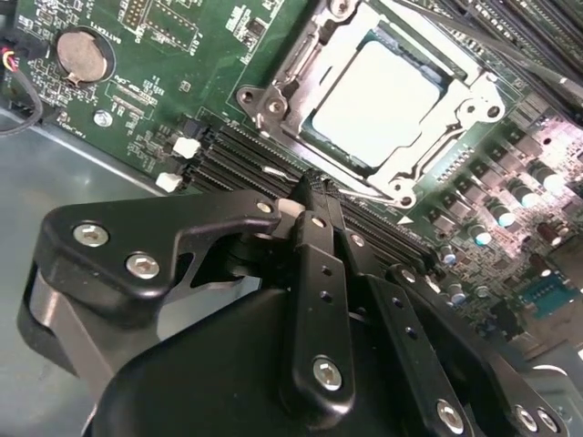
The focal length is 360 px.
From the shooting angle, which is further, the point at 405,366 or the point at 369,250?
the point at 369,250

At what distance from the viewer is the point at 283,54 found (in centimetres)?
15.0

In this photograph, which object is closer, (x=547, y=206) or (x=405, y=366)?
(x=405, y=366)

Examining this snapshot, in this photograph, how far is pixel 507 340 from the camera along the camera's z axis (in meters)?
0.21

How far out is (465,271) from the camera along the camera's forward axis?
21.1 centimetres

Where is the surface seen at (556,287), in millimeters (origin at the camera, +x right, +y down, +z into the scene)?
(152, 40, 204)

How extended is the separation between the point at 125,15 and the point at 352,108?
0.329 ft

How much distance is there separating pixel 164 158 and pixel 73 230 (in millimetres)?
116

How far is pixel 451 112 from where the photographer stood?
15.5 cm

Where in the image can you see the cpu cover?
(301, 86)

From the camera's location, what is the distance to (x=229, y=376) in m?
0.06

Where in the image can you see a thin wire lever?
(364, 193)

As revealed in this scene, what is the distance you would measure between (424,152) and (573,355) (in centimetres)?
13.8

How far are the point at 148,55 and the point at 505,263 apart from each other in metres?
0.21

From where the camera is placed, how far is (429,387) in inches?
2.72

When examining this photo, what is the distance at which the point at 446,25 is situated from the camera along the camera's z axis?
0.462 ft

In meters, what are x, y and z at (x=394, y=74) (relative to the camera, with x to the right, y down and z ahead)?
(0.042, -0.057, 0.145)

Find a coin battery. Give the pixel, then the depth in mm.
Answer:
(85,55), 148 mm

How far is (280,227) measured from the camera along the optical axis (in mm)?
115

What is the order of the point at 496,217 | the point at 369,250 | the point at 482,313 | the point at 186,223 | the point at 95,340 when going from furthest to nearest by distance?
the point at 482,313 → the point at 496,217 → the point at 369,250 → the point at 186,223 → the point at 95,340
